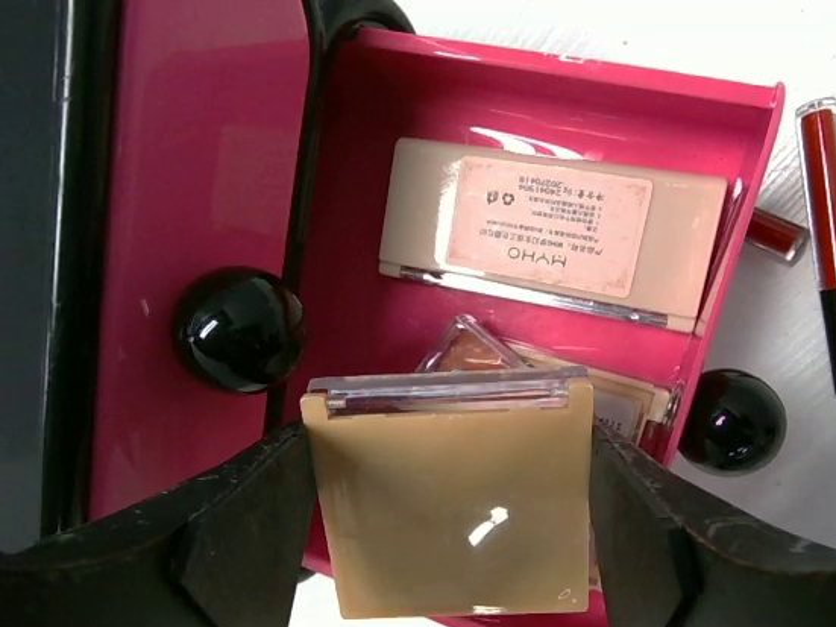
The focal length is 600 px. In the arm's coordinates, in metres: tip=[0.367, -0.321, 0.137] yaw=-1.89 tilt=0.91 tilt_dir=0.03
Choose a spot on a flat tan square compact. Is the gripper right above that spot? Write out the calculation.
Flat tan square compact: pixel (448, 492)
Where the gripper would land: (452, 437)
Gap right in the image ≈ 0.004 m
Gap up in the image ≈ -0.011 m
Image right, in the arm's axes = (cos(yaw), sin(yaw)) = (cos(-1.89), sin(-1.89)) = (-0.314, -0.949)
Image up, in the arm's axes = (-sin(yaw), cos(yaw)) = (0.949, -0.314)
Move = gap right · image right + gap up · image up = 0.004 · (-0.314, -0.949) + (-0.011) · (0.949, -0.314) = (-0.012, 0.000) m
New position = tip + move = (0.367, -0.321) + (-0.012, 0.000) = (0.355, -0.321) m
Length of the move = √((-0.012)² + 0.000²) = 0.012 m
Lined up (within 0.02 m)? 0.012 < 0.02, so yes
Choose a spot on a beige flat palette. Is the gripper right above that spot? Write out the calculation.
Beige flat palette: pixel (554, 228)
Where the gripper would land: (452, 437)
Gap right in the image ≈ 0.011 m
Gap up in the image ≈ 0.058 m
Image right, in the arm's axes = (cos(yaw), sin(yaw)) = (cos(-1.89), sin(-1.89)) = (-0.314, -0.949)
Image up, in the arm's axes = (-sin(yaw), cos(yaw)) = (0.949, -0.314)
Move = gap right · image right + gap up · image up = 0.011 · (-0.314, -0.949) + 0.058 · (0.949, -0.314) = (0.052, -0.029) m
New position = tip + move = (0.367, -0.321) + (0.052, -0.029) = (0.419, -0.350) m
Length of the move = √(0.052² + (-0.029)²) = 0.060 m
Lined up (within 0.02 m)? 0.060 ≥ 0.02, so no
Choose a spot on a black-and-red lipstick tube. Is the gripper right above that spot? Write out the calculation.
Black-and-red lipstick tube: pixel (835, 245)
Where the gripper would land: (452, 437)
Gap right in the image ≈ 0.094 m
Gap up in the image ≈ 0.057 m
Image right, in the arm's axes = (cos(yaw), sin(yaw)) = (cos(-1.89), sin(-1.89)) = (-0.314, -0.949)
Image up, in the arm's axes = (-sin(yaw), cos(yaw)) = (0.949, -0.314)
Move = gap right · image right + gap up · image up = 0.094 · (-0.314, -0.949) + 0.057 · (0.949, -0.314) = (0.025, -0.107) m
New position = tip + move = (0.367, -0.321) + (0.025, -0.107) = (0.392, -0.428) m
Length of the move = √(0.025² + (-0.107)²) = 0.110 m
Lined up (within 0.02 m)? 0.110 ≥ 0.02, so no
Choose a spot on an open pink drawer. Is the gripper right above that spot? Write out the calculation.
Open pink drawer: pixel (531, 91)
Where the gripper would land: (452, 437)
Gap right in the image ≈ 0.008 m
Gap up in the image ≈ 0.097 m
Image right, in the arm's axes = (cos(yaw), sin(yaw)) = (cos(-1.89), sin(-1.89)) = (-0.314, -0.949)
Image up, in the arm's axes = (-sin(yaw), cos(yaw)) = (0.949, -0.314)
Move = gap right · image right + gap up · image up = 0.008 · (-0.314, -0.949) + 0.097 · (0.949, -0.314) = (0.090, -0.038) m
New position = tip + move = (0.367, -0.321) + (0.090, -0.038) = (0.457, -0.359) m
Length of the move = √(0.090² + (-0.038)²) = 0.098 m
Lined up (within 0.02 m)? 0.098 ≥ 0.02, so no
